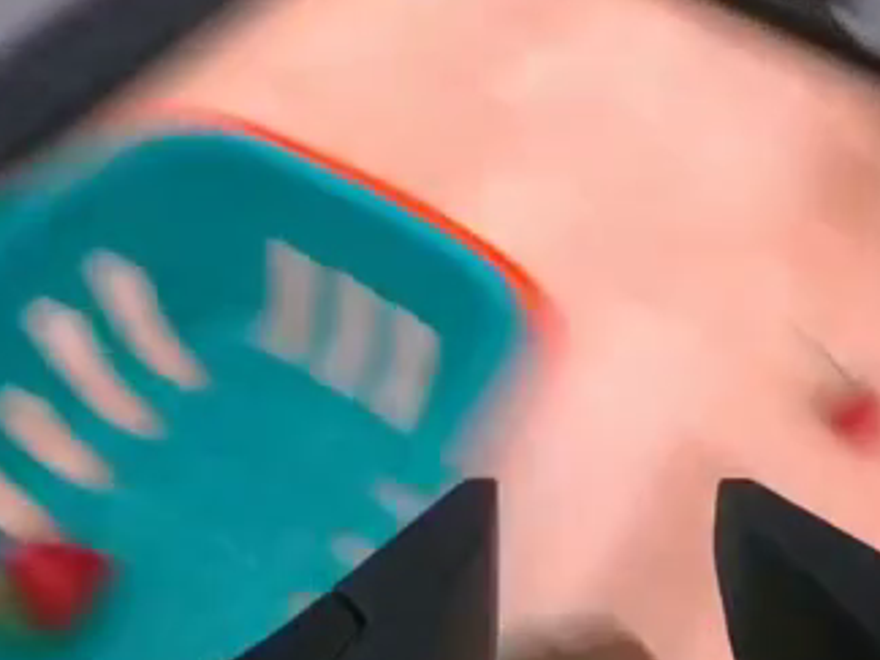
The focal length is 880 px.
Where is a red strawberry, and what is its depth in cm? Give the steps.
Location: (52, 569)
Edge pixels: (57, 541), (57, 631)
Size in pixels = 631 − 541 = 90 px
Real size ≈ 3.0 cm
Distance from the camera = focal length × real size / size in pixels = 880 × 3.0 / 90 = 29.3 cm
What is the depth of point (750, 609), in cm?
9.3
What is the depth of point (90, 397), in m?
0.32
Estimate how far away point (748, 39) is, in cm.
51.6
